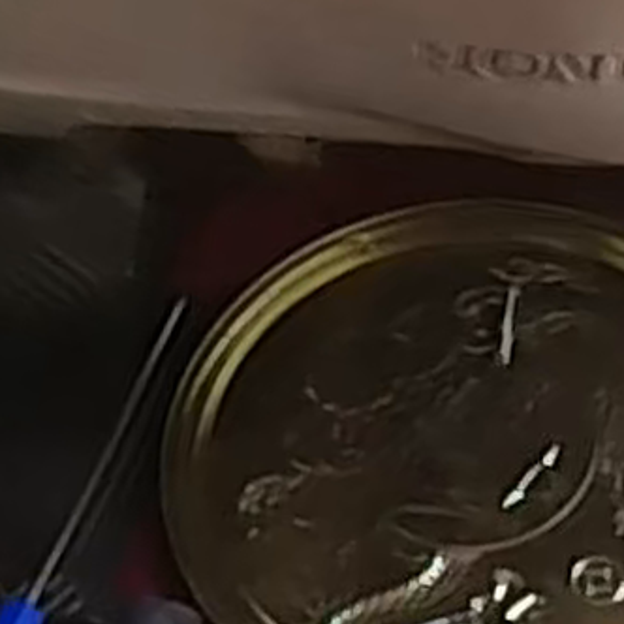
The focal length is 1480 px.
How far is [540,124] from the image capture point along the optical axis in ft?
1.485

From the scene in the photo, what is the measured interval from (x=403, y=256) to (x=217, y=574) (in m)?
0.186

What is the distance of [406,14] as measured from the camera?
1.400 feet

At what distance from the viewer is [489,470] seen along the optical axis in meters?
0.636

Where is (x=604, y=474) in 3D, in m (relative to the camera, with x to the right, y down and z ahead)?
(0.124, 0.069, 0.621)

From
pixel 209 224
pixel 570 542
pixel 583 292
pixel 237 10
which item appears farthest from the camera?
pixel 209 224

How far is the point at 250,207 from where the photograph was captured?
77.9 cm

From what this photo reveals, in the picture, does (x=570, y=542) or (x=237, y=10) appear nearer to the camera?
(x=237, y=10)

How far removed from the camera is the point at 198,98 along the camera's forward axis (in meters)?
0.453

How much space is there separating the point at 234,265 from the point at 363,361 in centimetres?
11.1

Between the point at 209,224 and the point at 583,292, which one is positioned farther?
the point at 209,224

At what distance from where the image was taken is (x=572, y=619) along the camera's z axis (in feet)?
1.913

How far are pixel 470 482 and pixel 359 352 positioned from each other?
3.46 inches

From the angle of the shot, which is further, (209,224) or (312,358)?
(209,224)

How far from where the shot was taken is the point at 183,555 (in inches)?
24.52

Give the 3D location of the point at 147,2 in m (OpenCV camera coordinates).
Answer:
(-0.046, -0.087, 0.422)

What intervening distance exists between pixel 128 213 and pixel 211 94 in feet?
1.062

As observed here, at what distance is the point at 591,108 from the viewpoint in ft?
1.479

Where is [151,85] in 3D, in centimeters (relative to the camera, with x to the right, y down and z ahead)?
(-4.8, -6.8, 44.6)

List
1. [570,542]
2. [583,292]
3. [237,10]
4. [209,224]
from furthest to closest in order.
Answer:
[209,224], [583,292], [570,542], [237,10]

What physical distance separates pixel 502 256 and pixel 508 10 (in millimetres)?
289

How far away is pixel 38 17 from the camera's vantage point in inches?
16.56

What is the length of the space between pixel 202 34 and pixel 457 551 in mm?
270
